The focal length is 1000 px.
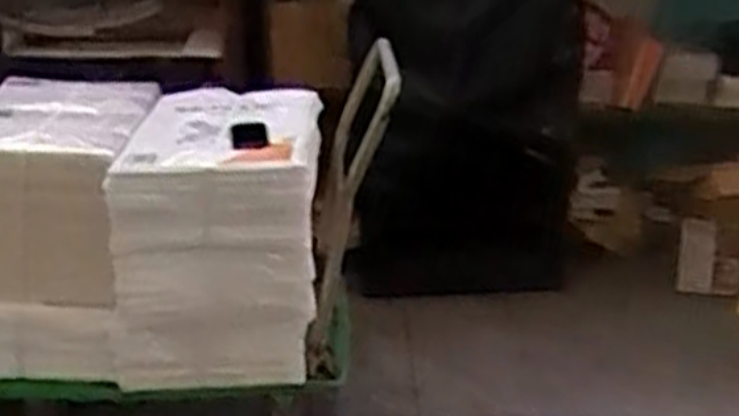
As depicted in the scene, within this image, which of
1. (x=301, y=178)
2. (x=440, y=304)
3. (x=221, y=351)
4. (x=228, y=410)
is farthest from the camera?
(x=440, y=304)

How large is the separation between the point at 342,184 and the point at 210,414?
515 mm

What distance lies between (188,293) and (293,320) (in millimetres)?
224

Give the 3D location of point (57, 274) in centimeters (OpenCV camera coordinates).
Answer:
(-54.7, 11.6, 174.3)

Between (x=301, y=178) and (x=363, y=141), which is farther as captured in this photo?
(x=363, y=141)

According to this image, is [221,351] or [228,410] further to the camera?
[228,410]

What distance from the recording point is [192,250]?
1.620 metres

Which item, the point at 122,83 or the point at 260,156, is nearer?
the point at 260,156

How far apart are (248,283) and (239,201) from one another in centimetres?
15.6

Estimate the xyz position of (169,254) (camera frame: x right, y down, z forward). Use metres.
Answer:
(-0.331, 0.076, 1.649)

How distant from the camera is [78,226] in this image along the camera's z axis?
5.554ft

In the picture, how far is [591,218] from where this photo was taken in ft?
8.224

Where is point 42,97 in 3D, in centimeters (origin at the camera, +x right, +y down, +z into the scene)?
(-62.0, -21.0, 188.0)

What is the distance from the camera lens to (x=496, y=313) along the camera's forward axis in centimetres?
244.5

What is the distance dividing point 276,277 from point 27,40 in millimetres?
769

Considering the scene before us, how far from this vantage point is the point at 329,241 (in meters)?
2.066

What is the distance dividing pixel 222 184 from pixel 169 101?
0.962ft

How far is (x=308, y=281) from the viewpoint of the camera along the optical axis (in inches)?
70.01

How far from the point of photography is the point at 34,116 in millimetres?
1764

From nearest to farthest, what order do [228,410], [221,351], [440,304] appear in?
[221,351], [228,410], [440,304]

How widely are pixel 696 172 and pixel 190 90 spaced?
3.498 feet

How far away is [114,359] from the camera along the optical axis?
5.955ft

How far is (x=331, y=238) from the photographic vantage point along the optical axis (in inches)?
80.73
